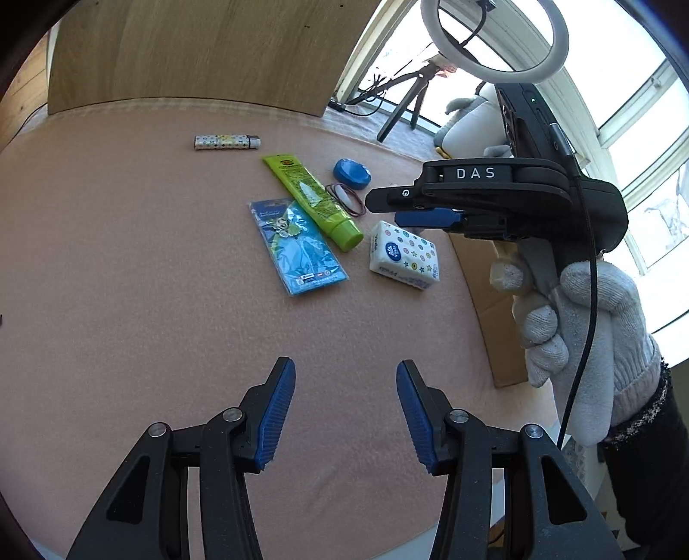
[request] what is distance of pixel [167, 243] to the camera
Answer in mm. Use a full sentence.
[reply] The scene depth at pixel [167, 243] is 186 millimeters.
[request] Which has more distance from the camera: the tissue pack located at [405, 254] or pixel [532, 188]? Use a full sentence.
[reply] Of the two, pixel [532, 188] and the tissue pack located at [405, 254], the farther is the tissue pack located at [405, 254].
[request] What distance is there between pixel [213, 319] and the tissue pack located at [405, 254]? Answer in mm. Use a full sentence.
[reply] Taking depth into account, pixel [213, 319] and the tissue pack located at [405, 254] are 187 millimeters apart.
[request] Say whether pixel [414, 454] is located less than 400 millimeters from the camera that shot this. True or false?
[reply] True
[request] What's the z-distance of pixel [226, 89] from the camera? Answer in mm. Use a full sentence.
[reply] Pixel [226, 89] appears at a camera distance of 291 millimeters.
